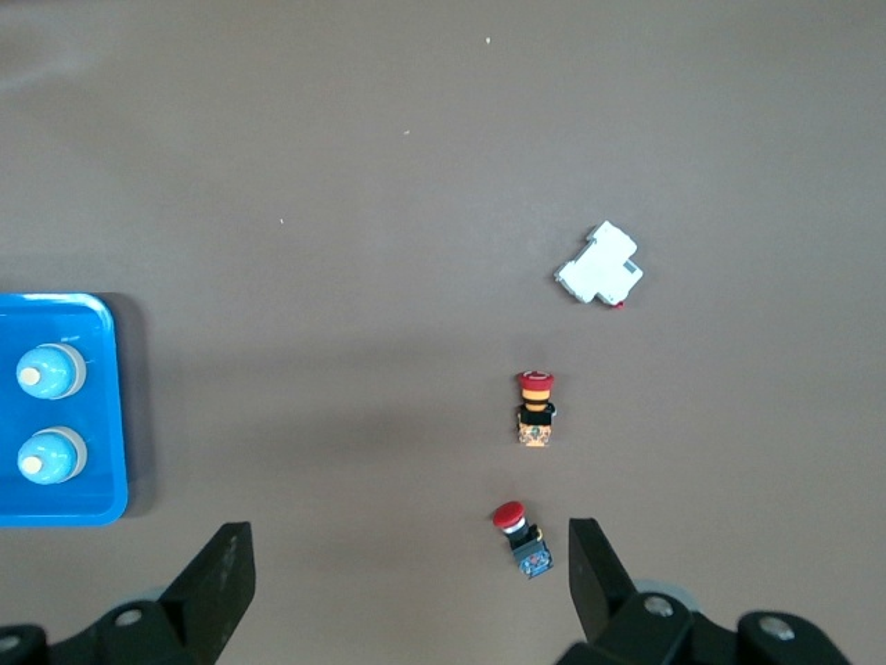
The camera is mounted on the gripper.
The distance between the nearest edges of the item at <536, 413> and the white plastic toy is 83 mm.
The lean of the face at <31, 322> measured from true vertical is 89 deg.
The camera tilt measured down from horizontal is 84 deg.
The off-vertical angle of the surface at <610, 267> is 89 deg.
